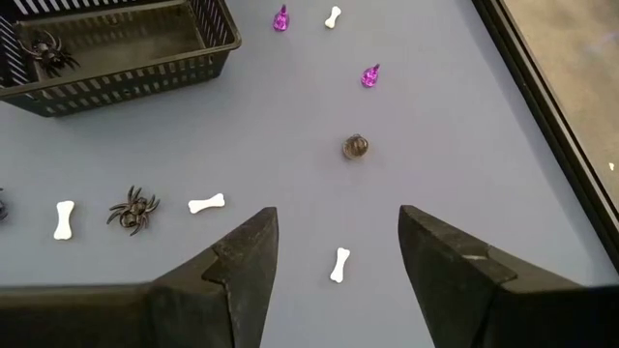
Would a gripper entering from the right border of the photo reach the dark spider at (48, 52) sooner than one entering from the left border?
no
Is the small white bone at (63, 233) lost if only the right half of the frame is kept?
yes
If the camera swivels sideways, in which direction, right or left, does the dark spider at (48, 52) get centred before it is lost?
left
